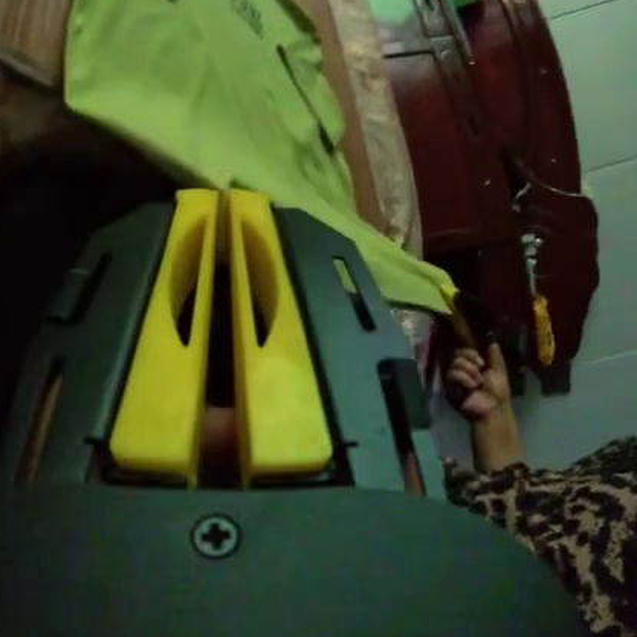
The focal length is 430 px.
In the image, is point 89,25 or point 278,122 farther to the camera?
point 278,122

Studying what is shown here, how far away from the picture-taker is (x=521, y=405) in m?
1.62

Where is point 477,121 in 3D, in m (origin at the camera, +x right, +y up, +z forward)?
(0.587, 0.643, 1.376)

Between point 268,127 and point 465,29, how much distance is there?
1.42 meters

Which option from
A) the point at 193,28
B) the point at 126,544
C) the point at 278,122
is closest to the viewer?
the point at 126,544

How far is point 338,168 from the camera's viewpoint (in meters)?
0.93

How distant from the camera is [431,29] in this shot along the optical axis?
1396 millimetres

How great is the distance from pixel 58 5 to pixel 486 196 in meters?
1.36

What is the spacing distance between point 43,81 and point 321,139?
0.66 m

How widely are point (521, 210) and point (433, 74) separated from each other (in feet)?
1.89

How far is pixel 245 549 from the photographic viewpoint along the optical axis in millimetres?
54

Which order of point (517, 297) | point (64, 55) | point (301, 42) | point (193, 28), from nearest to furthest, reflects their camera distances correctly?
point (64, 55) → point (193, 28) → point (301, 42) → point (517, 297)

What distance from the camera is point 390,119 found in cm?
132.5

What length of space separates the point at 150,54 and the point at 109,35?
0.06 m

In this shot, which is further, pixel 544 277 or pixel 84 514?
pixel 544 277

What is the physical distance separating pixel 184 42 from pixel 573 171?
149.5cm

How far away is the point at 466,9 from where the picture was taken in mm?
1491

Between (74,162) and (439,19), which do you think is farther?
(439,19)

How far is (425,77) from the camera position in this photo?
1392mm

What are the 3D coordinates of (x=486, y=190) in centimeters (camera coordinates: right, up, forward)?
(57.5, 39.2, 136.8)

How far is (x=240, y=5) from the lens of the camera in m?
0.62

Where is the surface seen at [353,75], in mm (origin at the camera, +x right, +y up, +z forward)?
(145, 766, 1252)

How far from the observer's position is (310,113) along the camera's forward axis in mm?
827
